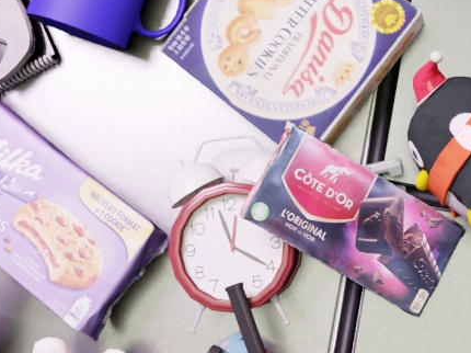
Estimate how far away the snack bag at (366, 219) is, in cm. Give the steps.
Endpoints: (265, 169), (442, 273)
Physical size ≈ 14.5 cm
Apparent size = sqrt((442 - 265)^2 + (273 - 169)^2) = 205 px
Focal length ≈ 1010 px
Depth = focal length * physical size / apparent size = 1010 * 14.5 / 205 = 71.4 cm
